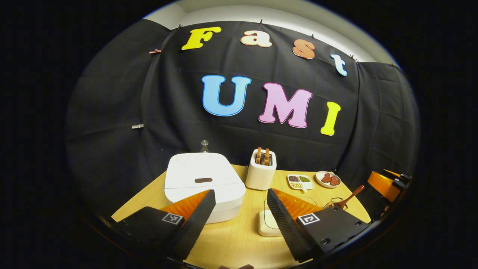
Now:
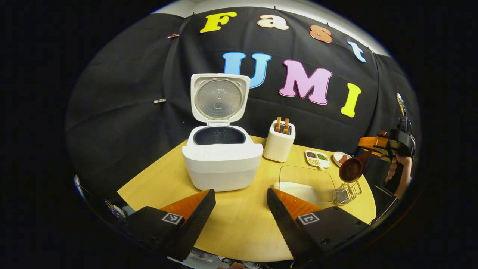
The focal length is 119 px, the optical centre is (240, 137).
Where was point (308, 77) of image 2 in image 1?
[288, 100]
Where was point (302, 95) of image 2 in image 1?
[282, 121]
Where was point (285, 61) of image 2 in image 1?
[265, 84]
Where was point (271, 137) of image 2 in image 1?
[252, 169]
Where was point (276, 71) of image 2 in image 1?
[256, 95]
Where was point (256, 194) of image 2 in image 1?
[243, 222]
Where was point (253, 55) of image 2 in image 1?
[233, 79]
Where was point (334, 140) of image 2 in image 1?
[314, 160]
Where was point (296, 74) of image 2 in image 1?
[276, 98]
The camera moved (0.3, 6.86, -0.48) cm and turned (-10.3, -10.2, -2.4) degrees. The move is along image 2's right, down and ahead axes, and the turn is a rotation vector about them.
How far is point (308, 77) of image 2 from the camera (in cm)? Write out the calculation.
In image 1: (288, 100)
Lens distortion: too large to triangulate
Depth by eye ≈ 58.6 cm
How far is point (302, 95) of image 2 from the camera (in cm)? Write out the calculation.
In image 1: (282, 121)
Lens distortion: too large to triangulate
Depth by eye ≈ 65.8 cm
